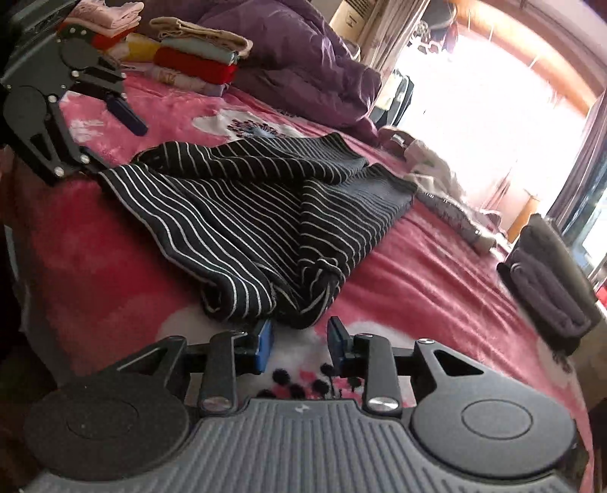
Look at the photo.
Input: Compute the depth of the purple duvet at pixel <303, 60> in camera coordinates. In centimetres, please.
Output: 72.5 cm
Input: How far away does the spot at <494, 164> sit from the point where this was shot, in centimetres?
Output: 273.7 cm
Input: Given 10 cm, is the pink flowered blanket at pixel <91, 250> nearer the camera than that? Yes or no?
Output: no
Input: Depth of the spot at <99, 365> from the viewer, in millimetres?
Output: 96 mm
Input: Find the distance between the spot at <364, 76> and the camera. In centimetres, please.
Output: 81.2 cm
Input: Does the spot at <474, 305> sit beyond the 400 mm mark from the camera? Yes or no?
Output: no
